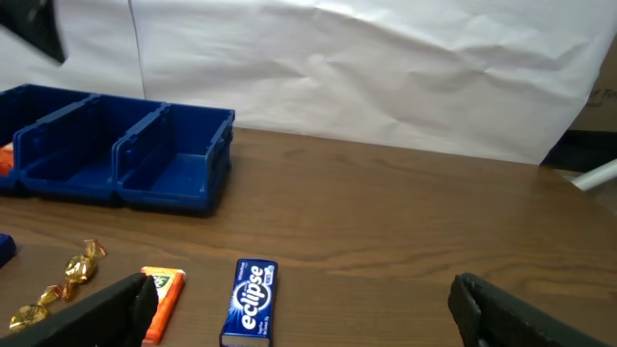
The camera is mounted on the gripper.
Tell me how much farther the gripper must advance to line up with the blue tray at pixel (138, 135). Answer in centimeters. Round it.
26 centimeters
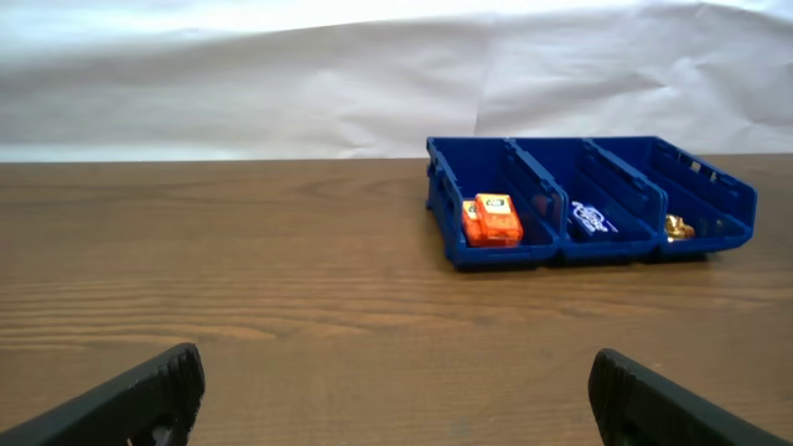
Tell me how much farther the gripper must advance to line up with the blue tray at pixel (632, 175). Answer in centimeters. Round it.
32 centimeters
